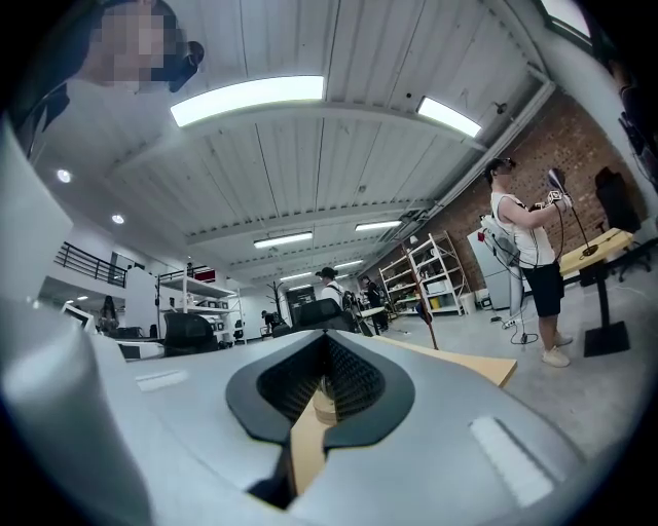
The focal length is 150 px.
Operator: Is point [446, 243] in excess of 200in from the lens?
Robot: No
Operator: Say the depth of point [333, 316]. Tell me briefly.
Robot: Point [333, 316] lies at roughly 1012mm from the camera.
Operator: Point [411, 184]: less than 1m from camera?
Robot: No
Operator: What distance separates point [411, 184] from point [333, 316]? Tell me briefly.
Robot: Straight-line distance, point [411, 184] to point [333, 316]: 2534mm.
